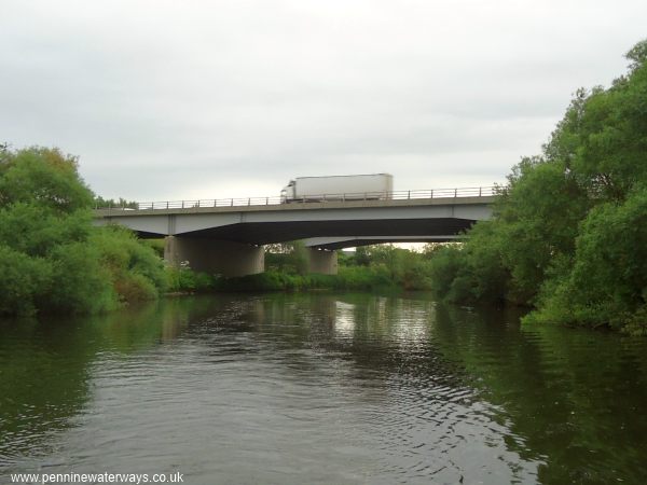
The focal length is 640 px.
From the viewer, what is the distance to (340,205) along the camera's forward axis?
60.9 metres

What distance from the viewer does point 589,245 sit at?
2434 cm

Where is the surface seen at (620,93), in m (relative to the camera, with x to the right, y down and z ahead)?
(11.44, -5.75, 24.66)

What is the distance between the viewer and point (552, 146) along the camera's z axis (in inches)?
1430

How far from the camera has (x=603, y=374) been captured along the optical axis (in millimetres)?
17953

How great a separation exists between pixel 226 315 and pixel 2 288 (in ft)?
42.9

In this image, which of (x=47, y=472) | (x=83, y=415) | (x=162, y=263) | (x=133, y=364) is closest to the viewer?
(x=47, y=472)

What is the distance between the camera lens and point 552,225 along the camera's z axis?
107 feet

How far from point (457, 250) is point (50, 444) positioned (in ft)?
173

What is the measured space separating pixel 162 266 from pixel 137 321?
2400cm

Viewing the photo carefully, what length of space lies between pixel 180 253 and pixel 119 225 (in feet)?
42.9

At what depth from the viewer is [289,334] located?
1145 inches

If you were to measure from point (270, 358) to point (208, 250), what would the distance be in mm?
58782

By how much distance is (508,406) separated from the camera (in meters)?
14.2

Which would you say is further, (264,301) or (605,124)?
(264,301)

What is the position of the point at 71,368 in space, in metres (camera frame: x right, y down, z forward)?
(-7.26, 3.62, 18.45)

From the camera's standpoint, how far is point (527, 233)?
34.0 metres

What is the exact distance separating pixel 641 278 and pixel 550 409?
48.7 ft

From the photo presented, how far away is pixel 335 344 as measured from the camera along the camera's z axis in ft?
84.0

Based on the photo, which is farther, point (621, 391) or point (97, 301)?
point (97, 301)

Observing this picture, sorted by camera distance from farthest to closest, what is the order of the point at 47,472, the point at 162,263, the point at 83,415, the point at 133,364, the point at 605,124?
the point at 162,263, the point at 605,124, the point at 133,364, the point at 83,415, the point at 47,472

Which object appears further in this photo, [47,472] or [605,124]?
[605,124]

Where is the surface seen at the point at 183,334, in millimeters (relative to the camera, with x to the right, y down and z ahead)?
(-6188, 4086, 28375)
